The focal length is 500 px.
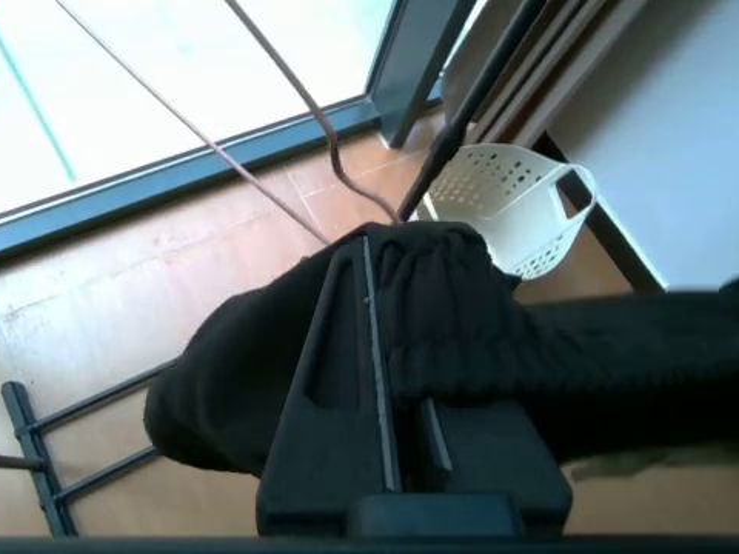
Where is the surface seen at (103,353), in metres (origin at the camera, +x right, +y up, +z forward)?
(-0.638, -0.184, 1.177)

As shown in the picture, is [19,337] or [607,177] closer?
[19,337]

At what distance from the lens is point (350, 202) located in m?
1.499

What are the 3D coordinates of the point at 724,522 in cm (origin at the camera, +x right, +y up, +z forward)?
(96.4, -66.9, 140.1)

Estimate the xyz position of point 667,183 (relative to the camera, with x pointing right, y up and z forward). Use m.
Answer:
(0.827, 0.259, 1.429)

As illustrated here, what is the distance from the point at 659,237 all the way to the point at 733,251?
20.1cm

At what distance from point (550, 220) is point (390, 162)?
52.6 cm

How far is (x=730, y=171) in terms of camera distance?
1273mm

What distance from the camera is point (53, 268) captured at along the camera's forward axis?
48.11 inches

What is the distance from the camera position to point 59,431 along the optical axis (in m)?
1.094

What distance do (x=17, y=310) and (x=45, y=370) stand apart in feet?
0.556

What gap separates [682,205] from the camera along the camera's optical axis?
141.7 cm

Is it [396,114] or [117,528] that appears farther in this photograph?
[396,114]

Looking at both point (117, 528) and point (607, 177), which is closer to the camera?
point (117, 528)

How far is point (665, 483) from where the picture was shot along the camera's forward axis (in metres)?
1.407

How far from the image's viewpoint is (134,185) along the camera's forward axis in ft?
4.284

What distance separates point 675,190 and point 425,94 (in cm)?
73.6

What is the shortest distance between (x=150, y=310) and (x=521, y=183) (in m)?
1.037

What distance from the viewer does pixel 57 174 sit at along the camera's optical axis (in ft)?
4.036

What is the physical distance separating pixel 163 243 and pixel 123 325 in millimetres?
239

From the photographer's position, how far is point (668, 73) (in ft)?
4.228
